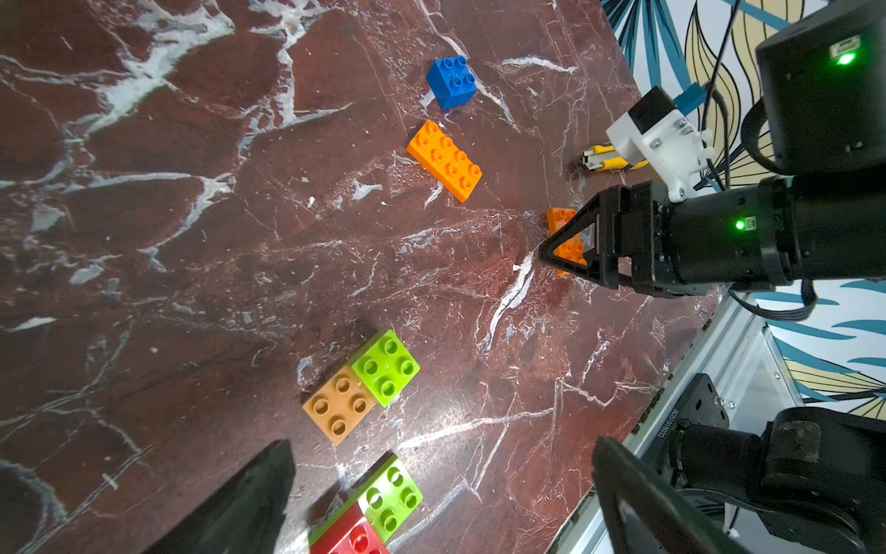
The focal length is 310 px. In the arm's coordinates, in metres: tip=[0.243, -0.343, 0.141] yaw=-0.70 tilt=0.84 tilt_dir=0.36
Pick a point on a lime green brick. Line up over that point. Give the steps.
Lime green brick: at (386, 366)
Going straight down, the gripper lands at: (354, 403)
Offset right in the picture ≈ 0.015 m
Offset up in the picture ≈ 0.021 m
Picture right, in the arm's axes = (cos(yaw), sin(yaw)) = (cos(-0.70), sin(-0.70)) = (0.765, -0.644)
Picture up, in the arm's axes = (-sin(yaw), cos(yaw)) = (0.644, 0.765)
Move = offset right × picture right + offset up × picture up = 0.015 × (0.765, -0.644) + 0.021 × (0.644, 0.765) = (0.025, 0.006) m
Goal = tip + move = (0.243, -0.343) + (0.025, 0.006) = (0.268, -0.337) m
Distance to move = √(0.025² + 0.006²) = 0.026 m
Lined up before moving (within 0.02 m)? 0.026 ≥ 0.02, so no
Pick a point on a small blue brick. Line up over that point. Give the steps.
Small blue brick: at (450, 79)
Going straight down, the gripper lands at: (354, 403)
Offset right in the picture ≈ 0.064 m
Offset up in the picture ≈ 0.245 m
Picture right, in the arm's axes = (cos(yaw), sin(yaw)) = (cos(-0.70), sin(-0.70)) = (0.765, -0.644)
Picture up, in the arm's axes = (-sin(yaw), cos(yaw)) = (0.644, 0.765)
Move = offset right × picture right + offset up × picture up = 0.064 × (0.765, -0.644) + 0.245 × (0.644, 0.765) = (0.207, 0.146) m
Goal = tip + move = (0.243, -0.343) + (0.207, 0.146) = (0.450, -0.197) m
Distance to move = √(0.207² + 0.146²) = 0.253 m
Lined up before moving (within 0.02 m)? 0.253 ≥ 0.02, so no
